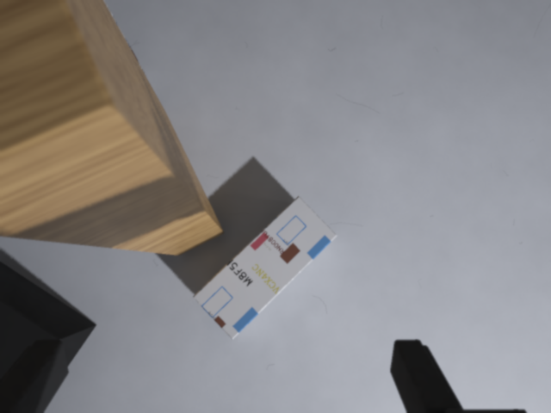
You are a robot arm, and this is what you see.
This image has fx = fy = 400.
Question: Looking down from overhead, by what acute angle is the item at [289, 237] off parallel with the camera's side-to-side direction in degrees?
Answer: 44

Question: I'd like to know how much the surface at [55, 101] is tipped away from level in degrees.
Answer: 0

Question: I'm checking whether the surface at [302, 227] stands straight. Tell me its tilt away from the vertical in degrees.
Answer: 90

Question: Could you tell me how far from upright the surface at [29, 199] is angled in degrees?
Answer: 0

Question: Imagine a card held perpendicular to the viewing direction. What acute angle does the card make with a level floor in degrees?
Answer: 9

